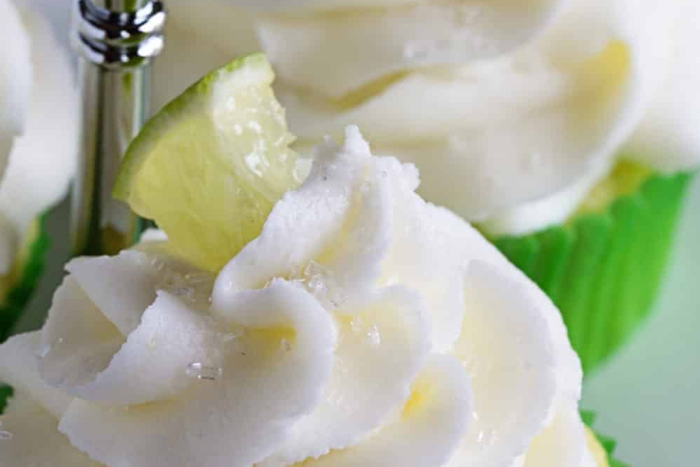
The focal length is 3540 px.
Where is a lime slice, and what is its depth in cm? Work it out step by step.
Position in the image: (212, 164)
Endpoints: (172, 247), (266, 58)
Span in pixels = √((266 − 172)² + (247 − 58)²) = 211 px
Real span ≈ 2.2 cm
Distance from the camera = focal length × real span / span in pixels = 3540 × 2.2 / 211 = 36.9 cm
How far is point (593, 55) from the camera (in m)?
0.435
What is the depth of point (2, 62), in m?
0.412
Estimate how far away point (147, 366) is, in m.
0.362
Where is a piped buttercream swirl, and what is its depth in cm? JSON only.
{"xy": [296, 411], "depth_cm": 35.9}
